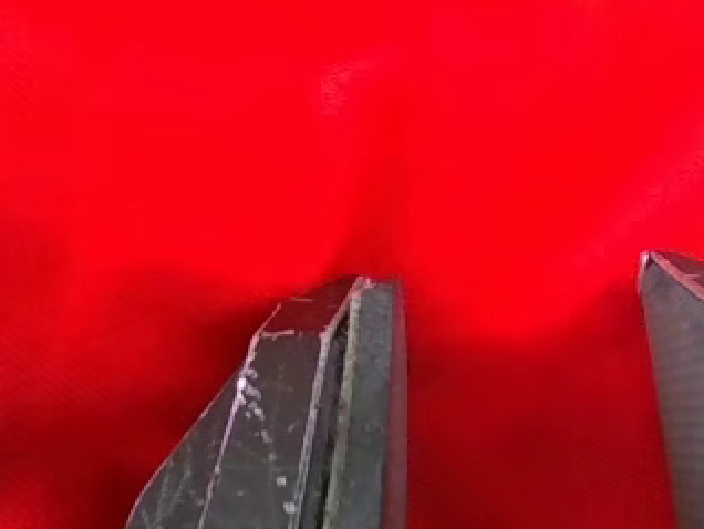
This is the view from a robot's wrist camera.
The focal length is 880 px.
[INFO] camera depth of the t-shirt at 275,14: 110 millimeters.
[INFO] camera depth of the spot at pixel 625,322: 100 millimeters.
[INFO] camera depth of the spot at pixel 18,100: 96 millimeters.
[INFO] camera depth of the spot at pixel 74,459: 79 millimeters.
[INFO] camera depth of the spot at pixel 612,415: 96 millimeters.
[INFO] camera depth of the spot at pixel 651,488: 92 millimeters.
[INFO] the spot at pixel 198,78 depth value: 104 millimeters.
